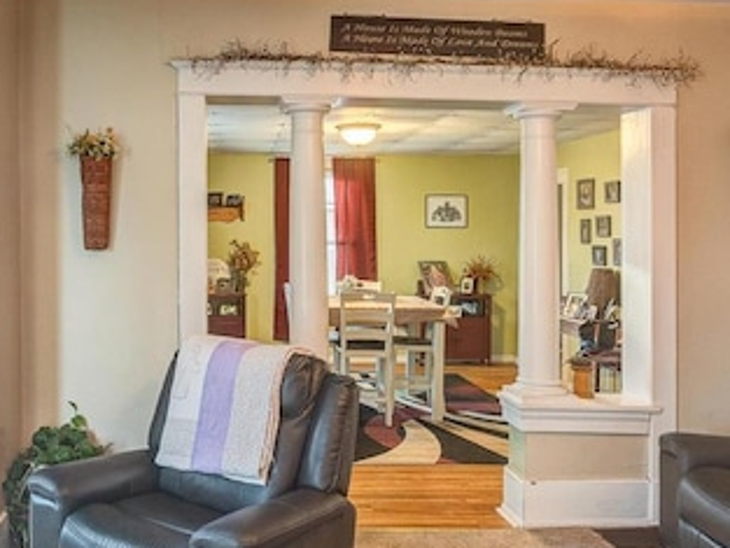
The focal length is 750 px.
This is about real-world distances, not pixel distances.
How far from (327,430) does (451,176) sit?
6.90 metres

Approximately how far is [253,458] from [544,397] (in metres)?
1.76

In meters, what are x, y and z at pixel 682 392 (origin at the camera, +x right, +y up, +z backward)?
(1.52, -0.60, -3.94)

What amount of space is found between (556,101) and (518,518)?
2.05 metres

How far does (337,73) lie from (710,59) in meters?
1.83

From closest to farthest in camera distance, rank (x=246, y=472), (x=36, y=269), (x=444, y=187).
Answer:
(x=246, y=472) → (x=36, y=269) → (x=444, y=187)

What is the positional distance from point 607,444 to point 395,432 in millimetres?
1951

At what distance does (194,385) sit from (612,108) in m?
2.54

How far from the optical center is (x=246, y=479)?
8.76ft

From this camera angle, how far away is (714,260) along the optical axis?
401 cm

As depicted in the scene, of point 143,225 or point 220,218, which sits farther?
point 220,218

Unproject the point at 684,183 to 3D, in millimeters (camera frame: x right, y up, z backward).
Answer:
(1517, 426, -3982)

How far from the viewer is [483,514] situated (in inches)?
156

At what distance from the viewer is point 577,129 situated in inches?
296

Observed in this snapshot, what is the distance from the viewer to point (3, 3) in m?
3.09

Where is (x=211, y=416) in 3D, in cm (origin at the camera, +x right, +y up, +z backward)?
(-60, -55, -279)

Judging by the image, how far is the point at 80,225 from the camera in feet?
10.9

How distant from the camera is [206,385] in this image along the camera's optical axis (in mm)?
2863

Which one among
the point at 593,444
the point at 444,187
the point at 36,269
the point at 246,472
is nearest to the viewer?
the point at 246,472

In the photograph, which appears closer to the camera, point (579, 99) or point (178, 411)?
point (178, 411)

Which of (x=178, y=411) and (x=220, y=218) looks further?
(x=220, y=218)

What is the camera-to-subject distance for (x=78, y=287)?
333 centimetres

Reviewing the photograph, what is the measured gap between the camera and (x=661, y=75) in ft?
12.9
